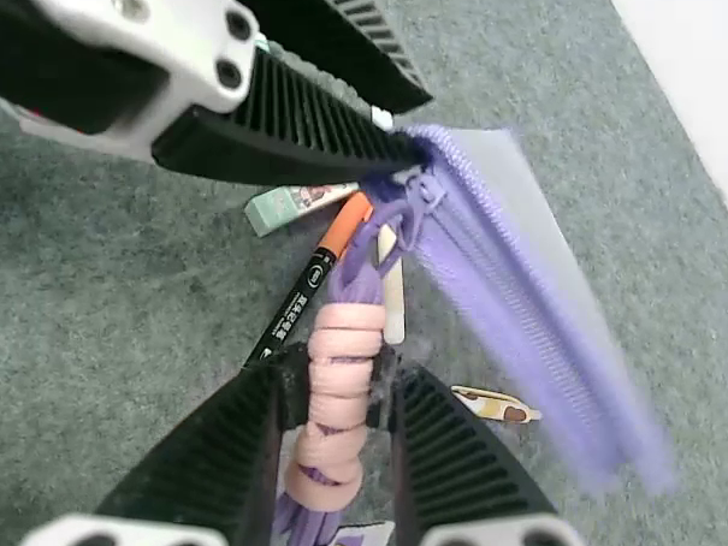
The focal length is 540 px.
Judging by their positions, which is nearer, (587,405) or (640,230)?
(587,405)

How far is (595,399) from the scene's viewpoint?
152mm

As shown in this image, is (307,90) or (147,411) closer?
(307,90)

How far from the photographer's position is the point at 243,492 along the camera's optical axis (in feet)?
0.28

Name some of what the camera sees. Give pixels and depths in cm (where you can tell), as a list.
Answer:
- orange marker (302, 296): 25.8 cm
- pink pull cord (342, 343)

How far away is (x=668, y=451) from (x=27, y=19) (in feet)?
1.28

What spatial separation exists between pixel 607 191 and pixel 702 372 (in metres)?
0.14

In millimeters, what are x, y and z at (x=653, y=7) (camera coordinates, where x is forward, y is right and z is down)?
(439, 238, -218)

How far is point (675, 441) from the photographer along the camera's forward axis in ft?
1.15

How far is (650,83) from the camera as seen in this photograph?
0.45 meters

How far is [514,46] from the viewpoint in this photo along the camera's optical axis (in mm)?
390

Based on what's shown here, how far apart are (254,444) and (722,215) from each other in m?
0.47

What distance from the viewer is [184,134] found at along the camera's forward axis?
104mm

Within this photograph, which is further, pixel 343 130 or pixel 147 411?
pixel 147 411

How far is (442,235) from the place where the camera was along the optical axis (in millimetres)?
153

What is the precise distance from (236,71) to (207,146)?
0.60 inches

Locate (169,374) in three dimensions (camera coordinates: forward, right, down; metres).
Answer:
(0.234, -0.083, 0.043)

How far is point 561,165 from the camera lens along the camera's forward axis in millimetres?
375
